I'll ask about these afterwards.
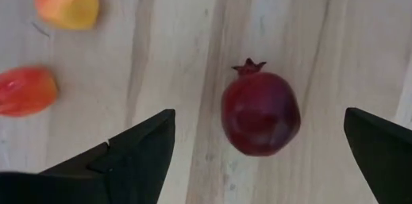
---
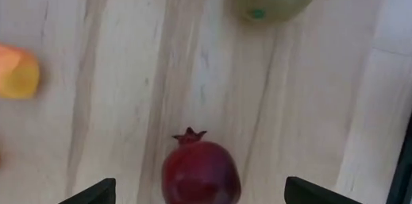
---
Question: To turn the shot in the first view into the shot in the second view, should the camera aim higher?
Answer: yes

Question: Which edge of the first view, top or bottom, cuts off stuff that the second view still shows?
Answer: top

